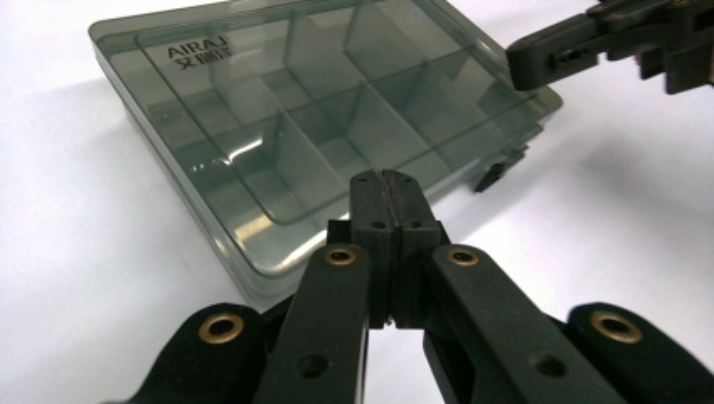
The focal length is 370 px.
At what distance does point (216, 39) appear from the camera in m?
0.176

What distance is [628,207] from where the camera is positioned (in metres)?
0.260

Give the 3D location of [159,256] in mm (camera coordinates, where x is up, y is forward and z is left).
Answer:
(-23, 152, 82)

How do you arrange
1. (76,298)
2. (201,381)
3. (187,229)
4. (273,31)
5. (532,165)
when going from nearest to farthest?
(201,381) → (76,298) → (187,229) → (273,31) → (532,165)

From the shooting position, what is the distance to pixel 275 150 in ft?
0.571

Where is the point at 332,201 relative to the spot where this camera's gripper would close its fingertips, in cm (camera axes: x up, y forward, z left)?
(0.2, 3.7, 2.0)

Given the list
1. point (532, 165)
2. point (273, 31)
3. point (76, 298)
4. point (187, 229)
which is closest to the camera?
point (76, 298)

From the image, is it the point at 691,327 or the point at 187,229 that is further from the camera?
the point at 691,327

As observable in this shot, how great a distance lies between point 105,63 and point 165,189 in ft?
0.184

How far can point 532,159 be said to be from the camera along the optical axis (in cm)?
25.6

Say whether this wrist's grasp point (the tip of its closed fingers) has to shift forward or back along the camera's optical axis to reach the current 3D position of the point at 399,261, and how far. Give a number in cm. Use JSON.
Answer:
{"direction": "back", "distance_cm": 2.7}

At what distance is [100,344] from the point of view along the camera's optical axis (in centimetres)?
13.0

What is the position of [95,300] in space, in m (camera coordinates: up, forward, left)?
(-0.037, 0.137, 0.099)

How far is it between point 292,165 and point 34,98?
0.417ft

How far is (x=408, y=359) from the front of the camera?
0.522ft

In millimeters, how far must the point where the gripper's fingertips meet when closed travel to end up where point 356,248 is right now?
35

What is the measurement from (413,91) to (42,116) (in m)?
0.188

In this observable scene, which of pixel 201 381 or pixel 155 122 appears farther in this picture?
pixel 155 122

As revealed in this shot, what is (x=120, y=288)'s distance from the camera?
0.141 meters

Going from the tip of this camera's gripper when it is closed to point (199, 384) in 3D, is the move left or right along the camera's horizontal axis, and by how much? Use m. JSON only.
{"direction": "left", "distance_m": 0.032}

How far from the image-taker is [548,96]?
0.215m

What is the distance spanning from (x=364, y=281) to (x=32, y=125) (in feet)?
0.605

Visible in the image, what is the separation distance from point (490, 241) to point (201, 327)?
178 mm

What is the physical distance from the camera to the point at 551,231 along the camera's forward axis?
0.737 feet

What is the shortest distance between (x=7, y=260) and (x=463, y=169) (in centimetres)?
18.7

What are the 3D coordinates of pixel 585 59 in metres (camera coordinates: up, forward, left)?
(0.071, 0.180, -0.113)

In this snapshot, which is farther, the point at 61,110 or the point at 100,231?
the point at 61,110
